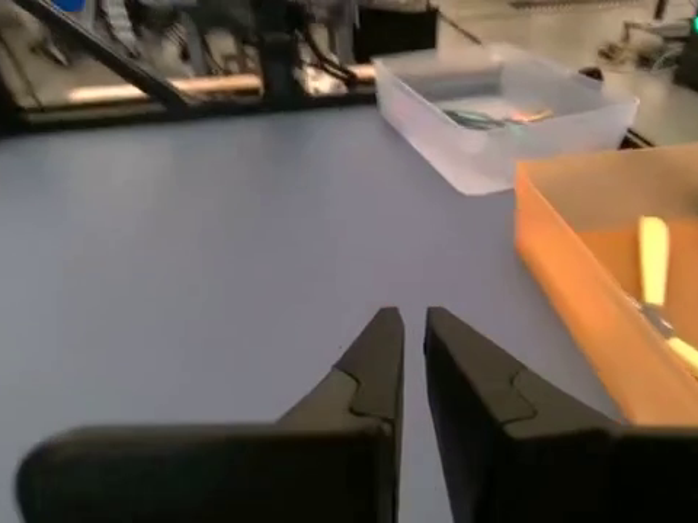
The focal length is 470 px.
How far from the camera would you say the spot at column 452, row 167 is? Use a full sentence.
From where the picture was taken, the spot at column 452, row 167 is about 442 mm away.

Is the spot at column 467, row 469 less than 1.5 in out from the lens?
no

